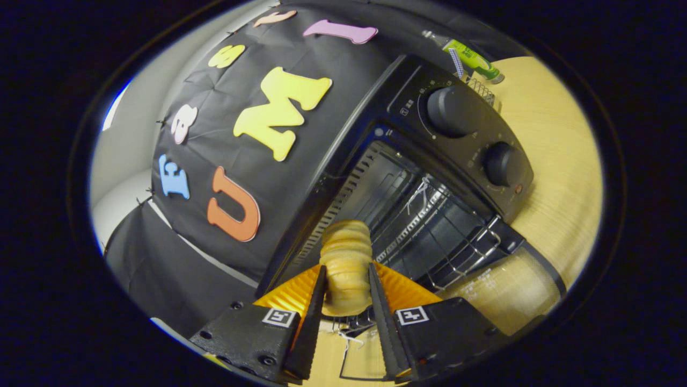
In camera coordinates, the spot at column 422, row 100 has a depth of 71 mm.
The z-distance from the camera to the spot at column 223, row 124 is 535 mm.
Of the spot at column 487, row 146 and the spot at column 334, row 82, the more remote from the camera is the spot at column 334, row 82.
When the spot at column 464, row 135 and the spot at column 300, row 224 are compared by distance to the camera, the closer is the spot at column 464, row 135.
The spot at column 215, row 276 sits 613 mm from the camera.
Between the spot at column 215, row 276 and the spot at column 487, row 146, the distance is 1034 mm.
The Euclidean distance from the spot at column 300, row 224 to the spot at column 334, row 82 measures 536 mm.
